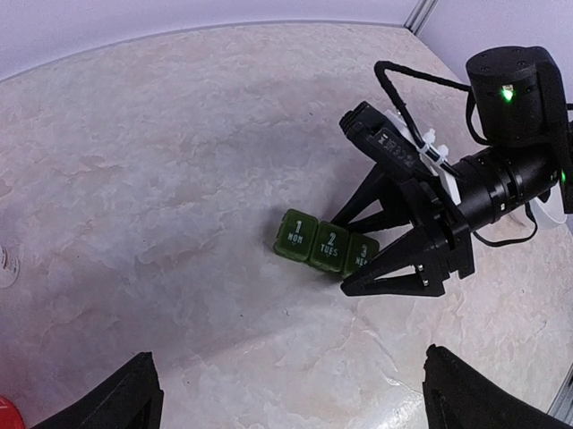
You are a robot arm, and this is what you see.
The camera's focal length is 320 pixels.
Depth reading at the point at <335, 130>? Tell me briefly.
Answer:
Roughly 0.363 m from the viewpoint.
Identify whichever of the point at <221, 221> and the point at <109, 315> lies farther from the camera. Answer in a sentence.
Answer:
The point at <221, 221> is the farther one.
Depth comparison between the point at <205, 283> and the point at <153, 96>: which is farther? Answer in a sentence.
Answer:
The point at <153, 96> is deeper.
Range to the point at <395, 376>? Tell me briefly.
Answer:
0.241 m, roughly.
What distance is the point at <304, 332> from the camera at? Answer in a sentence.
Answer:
I'd estimate 0.244 m.
